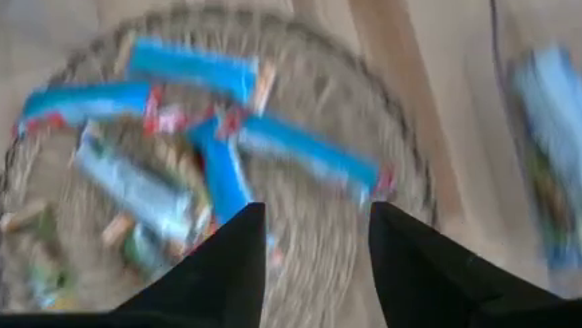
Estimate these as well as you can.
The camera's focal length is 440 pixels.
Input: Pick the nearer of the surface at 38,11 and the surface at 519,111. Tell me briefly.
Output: Should be the surface at 519,111.
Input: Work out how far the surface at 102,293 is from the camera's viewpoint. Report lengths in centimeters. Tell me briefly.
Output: 35.7 cm from the camera.
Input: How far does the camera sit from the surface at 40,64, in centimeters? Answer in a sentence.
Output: Its depth is about 38.3 cm.
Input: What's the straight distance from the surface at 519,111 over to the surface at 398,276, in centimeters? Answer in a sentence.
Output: It comes to 28.9 cm.
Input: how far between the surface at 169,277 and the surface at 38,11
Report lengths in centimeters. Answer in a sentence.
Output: I'd say 41.9 cm.
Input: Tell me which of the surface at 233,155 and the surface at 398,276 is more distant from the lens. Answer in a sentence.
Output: It would be the surface at 233,155.
